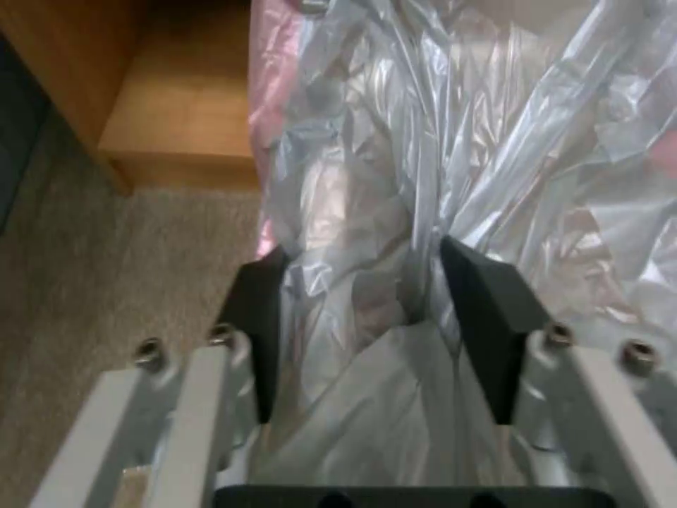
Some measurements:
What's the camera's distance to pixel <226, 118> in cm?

40

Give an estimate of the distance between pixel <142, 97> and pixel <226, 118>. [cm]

11

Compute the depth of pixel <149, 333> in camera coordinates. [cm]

37

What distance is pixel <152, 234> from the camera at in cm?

41

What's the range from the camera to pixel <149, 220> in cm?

42

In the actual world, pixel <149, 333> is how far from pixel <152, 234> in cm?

9

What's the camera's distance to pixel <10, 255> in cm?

40

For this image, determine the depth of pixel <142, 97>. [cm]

41

